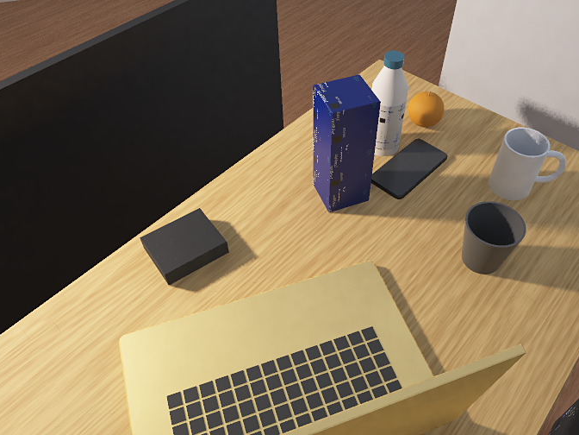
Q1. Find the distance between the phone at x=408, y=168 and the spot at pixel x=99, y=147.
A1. Straight line: 60.6cm.

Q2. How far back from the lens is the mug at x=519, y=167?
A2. About 75.8cm from the camera.

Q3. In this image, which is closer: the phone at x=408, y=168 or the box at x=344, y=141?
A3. The box, it seems.

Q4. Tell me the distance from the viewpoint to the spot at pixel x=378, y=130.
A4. Maybe 84.8cm.

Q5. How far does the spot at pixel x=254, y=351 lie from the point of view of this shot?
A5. Looks like 64.8cm.

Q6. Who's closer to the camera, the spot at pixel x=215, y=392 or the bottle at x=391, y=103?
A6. The spot at pixel x=215, y=392, by the look of it.

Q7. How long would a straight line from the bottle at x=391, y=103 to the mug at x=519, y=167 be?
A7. Just about 21.9cm.

